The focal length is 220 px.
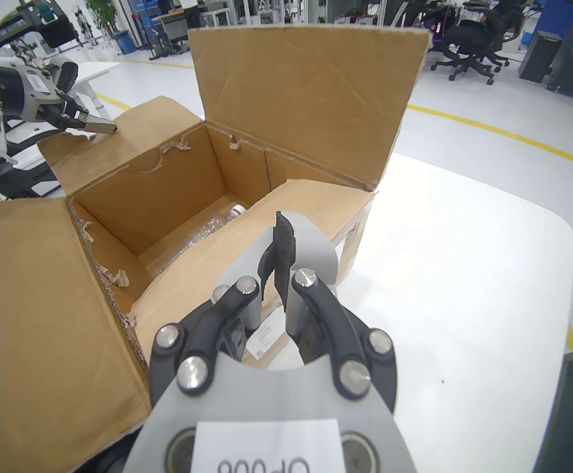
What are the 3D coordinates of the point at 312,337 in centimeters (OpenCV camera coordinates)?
(1.4, 3.9, 7.9)

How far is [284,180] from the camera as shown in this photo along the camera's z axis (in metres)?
0.293

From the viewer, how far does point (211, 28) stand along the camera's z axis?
0.247m

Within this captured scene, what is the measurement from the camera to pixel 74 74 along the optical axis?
1.060 feet

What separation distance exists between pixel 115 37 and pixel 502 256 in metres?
7.123

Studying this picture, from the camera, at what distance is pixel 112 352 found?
130mm

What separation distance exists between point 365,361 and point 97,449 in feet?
0.473

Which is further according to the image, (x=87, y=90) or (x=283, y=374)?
(x=87, y=90)

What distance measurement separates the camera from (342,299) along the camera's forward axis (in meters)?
0.304

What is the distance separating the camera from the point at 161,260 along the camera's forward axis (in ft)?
1.234

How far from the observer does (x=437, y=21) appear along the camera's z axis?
2484 mm

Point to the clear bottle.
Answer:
[223, 218]

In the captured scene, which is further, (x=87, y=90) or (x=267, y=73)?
(x=87, y=90)

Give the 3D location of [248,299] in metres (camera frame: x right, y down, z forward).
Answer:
(-0.010, 0.025, 0.080)

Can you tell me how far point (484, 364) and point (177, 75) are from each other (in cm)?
412.0

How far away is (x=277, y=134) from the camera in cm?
25.6

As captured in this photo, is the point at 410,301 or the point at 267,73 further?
the point at 410,301

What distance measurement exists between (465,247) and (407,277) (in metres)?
0.119
